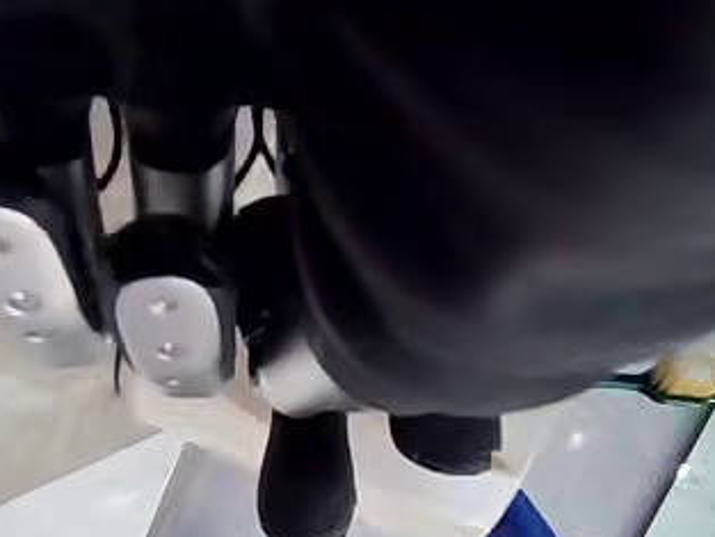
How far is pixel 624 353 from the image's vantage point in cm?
7.4

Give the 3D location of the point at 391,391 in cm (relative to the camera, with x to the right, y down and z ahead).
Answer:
(0.4, 1.5, 8.5)

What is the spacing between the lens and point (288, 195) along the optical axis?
0.08 m

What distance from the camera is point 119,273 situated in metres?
0.10

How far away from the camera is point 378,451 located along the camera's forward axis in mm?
143

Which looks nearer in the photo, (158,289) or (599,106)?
(599,106)

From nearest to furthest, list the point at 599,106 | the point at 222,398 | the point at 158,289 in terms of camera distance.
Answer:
1. the point at 599,106
2. the point at 158,289
3. the point at 222,398

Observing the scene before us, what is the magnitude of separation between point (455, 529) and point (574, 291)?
0.10 m

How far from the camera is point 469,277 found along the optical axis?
0.07 m

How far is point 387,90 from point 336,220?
15 millimetres

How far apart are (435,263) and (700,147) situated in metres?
0.02

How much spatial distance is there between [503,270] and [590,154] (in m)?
0.01

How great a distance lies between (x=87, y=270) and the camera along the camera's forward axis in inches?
3.97

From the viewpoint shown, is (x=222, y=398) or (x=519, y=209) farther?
(x=222, y=398)

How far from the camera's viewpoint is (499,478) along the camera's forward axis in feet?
0.49

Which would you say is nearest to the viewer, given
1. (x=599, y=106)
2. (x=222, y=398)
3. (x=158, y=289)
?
(x=599, y=106)

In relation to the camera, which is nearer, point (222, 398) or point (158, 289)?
point (158, 289)

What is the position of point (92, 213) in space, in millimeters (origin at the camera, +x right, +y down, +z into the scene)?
(-37, -8, 97)

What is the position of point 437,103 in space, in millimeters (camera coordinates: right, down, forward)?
(6, -13, 60)

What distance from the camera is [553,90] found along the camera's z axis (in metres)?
0.06

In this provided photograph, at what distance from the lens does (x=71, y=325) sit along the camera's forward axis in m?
0.11

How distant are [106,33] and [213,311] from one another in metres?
0.04

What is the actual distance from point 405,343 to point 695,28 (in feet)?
0.13
